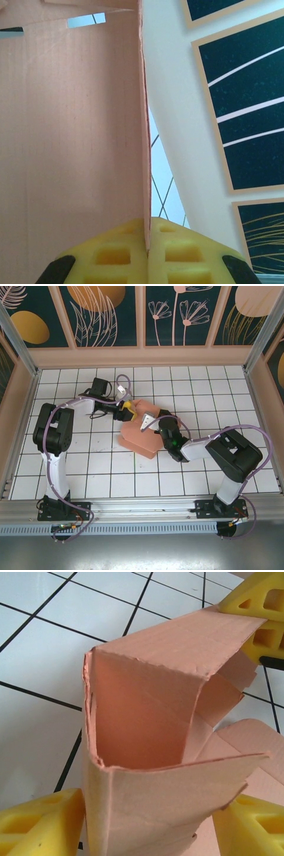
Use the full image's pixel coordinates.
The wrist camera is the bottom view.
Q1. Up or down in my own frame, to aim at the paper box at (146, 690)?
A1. up

